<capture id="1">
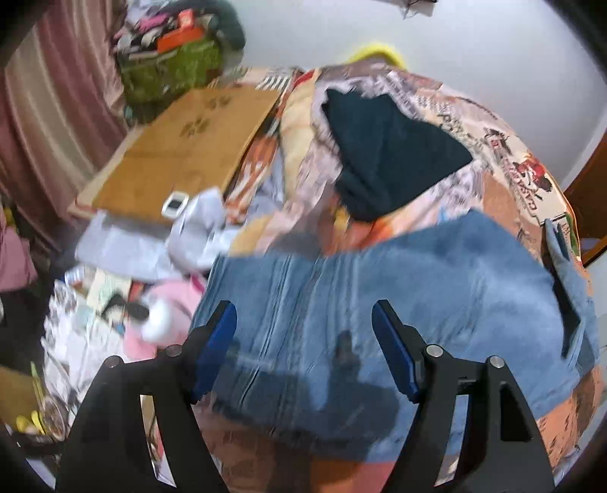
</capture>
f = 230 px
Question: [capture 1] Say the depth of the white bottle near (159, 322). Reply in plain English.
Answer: The white bottle near (159, 322) has a depth from the camera of 24.4 cm.

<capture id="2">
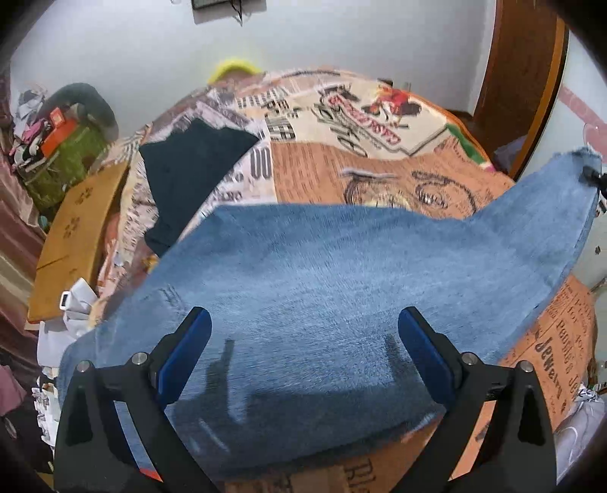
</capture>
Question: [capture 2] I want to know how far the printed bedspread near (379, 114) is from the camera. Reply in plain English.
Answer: The estimated depth of the printed bedspread near (379, 114) from the camera is 50.0 cm.

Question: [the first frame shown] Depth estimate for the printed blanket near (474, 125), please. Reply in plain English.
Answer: Measured from the camera, the printed blanket near (474, 125) is 48.7 cm away.

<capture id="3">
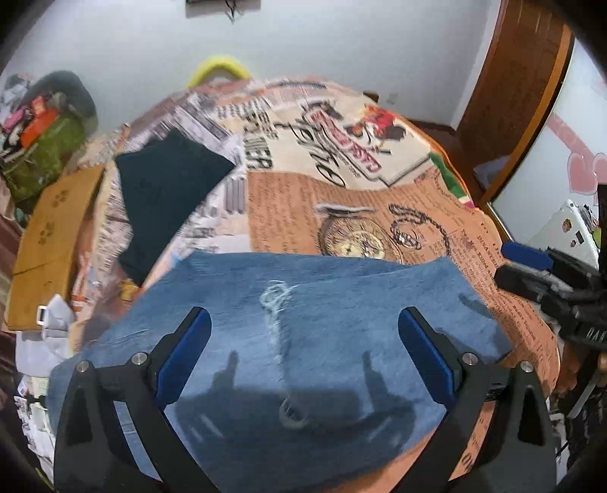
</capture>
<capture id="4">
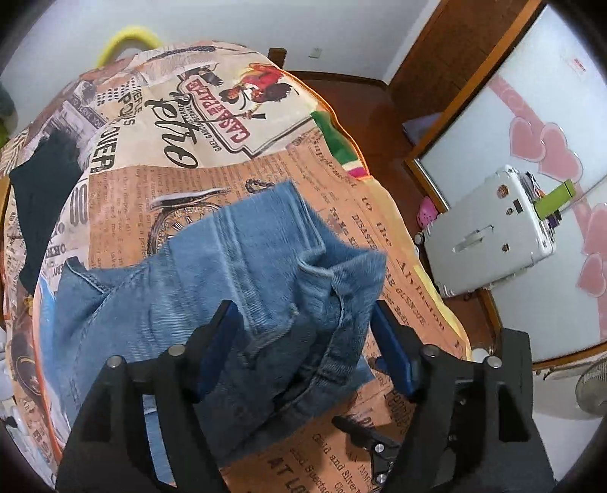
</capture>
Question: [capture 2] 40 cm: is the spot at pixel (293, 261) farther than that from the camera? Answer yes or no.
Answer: no

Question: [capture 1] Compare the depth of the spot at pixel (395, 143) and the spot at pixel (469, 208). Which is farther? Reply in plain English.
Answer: When the spot at pixel (395, 143) and the spot at pixel (469, 208) are compared by camera distance, the farther is the spot at pixel (395, 143).

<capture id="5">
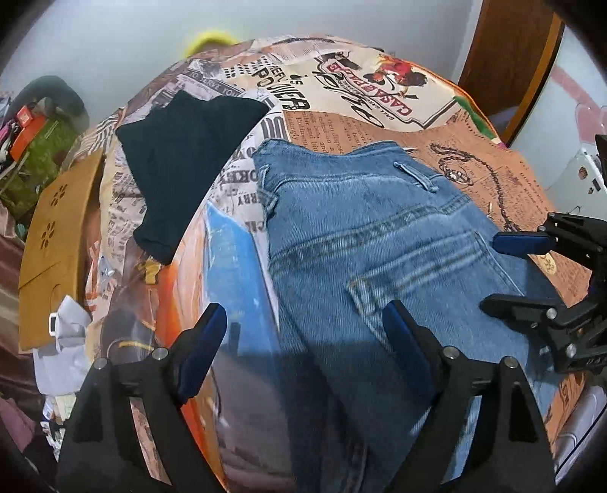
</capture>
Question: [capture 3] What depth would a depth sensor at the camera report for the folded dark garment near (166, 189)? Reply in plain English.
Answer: Measured from the camera, the folded dark garment near (166, 189) is 37.8 cm away.

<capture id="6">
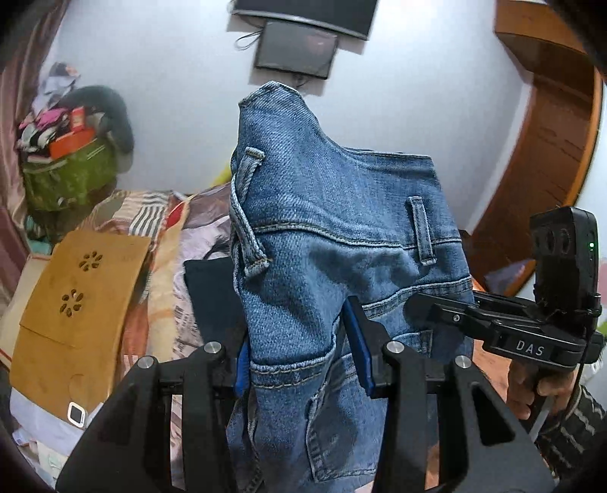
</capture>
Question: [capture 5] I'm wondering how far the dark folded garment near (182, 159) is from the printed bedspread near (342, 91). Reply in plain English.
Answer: The Euclidean distance from the printed bedspread near (342, 91) to the dark folded garment near (182, 159) measures 31.1 cm.

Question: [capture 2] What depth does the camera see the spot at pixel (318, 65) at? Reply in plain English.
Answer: From where the picture was taken, the spot at pixel (318, 65) is about 118.9 cm away.

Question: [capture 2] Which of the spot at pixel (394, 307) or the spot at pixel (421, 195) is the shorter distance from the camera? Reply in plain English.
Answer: Between the spot at pixel (421, 195) and the spot at pixel (394, 307), the nearer to the camera turns out to be the spot at pixel (394, 307).

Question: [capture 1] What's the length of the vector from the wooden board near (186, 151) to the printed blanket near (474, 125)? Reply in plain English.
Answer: Straight-line distance, the wooden board near (186, 151) to the printed blanket near (474, 125): 77.3 cm.

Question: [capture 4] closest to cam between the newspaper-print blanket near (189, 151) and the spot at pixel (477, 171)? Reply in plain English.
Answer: Between the spot at pixel (477, 171) and the newspaper-print blanket near (189, 151), the nearer to the camera turns out to be the newspaper-print blanket near (189, 151).

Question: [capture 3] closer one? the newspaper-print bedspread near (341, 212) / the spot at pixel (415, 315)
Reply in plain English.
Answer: The nearer to the camera, of the newspaper-print bedspread near (341, 212) and the spot at pixel (415, 315), is the spot at pixel (415, 315).

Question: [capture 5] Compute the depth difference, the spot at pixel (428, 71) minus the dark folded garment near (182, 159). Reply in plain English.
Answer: Compared with the dark folded garment near (182, 159), the spot at pixel (428, 71) is farther from the lens by 10.2 cm.

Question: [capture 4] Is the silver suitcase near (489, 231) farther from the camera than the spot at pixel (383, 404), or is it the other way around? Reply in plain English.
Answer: In terms of distance to the camera, between the silver suitcase near (489, 231) and the spot at pixel (383, 404) the larger belongs to the silver suitcase near (489, 231).

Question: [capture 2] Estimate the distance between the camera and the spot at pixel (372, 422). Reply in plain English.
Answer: The distance from the camera to the spot at pixel (372, 422) is 9.9 cm.

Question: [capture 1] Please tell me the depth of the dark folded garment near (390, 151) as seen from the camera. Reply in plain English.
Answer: The dark folded garment near (390, 151) is at a depth of 39.0 cm.

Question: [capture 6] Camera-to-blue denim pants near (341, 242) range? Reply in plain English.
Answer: Measured from the camera, the blue denim pants near (341, 242) are 10.4 cm away.

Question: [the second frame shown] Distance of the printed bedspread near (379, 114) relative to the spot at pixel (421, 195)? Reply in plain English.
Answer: The spot at pixel (421, 195) and the printed bedspread near (379, 114) are 29.3 cm apart.

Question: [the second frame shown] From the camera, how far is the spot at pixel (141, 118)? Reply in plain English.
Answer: The spot at pixel (141, 118) is at a depth of 109.0 cm.

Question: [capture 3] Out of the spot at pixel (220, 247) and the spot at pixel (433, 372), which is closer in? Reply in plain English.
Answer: Between the spot at pixel (220, 247) and the spot at pixel (433, 372), the one more in the foreground is the spot at pixel (433, 372).

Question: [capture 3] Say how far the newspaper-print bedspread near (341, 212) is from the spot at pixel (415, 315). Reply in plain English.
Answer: The real-world distance between the newspaper-print bedspread near (341, 212) and the spot at pixel (415, 315) is approximately 28.6 cm.

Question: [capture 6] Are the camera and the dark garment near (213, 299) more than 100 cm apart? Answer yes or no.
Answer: no

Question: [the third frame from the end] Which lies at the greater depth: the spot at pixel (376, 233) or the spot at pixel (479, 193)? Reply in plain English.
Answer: Of the spot at pixel (376, 233) and the spot at pixel (479, 193), the more remote from the camera is the spot at pixel (479, 193).

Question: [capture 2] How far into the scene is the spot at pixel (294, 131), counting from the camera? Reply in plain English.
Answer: The depth of the spot at pixel (294, 131) is 36.4 cm.

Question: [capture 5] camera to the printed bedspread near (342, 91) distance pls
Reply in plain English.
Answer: The printed bedspread near (342, 91) lies at roughly 37.0 cm from the camera.

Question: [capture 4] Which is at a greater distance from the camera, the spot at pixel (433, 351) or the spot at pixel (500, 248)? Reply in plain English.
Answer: Of the spot at pixel (433, 351) and the spot at pixel (500, 248), the one sitting further away is the spot at pixel (500, 248).

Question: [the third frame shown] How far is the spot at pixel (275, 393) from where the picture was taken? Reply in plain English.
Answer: As far as I can tell, the spot at pixel (275, 393) is 14.9 cm from the camera.

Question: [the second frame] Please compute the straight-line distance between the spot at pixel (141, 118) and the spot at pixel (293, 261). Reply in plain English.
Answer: The spot at pixel (293, 261) lies at a distance from the spot at pixel (141, 118) of about 163.0 cm.

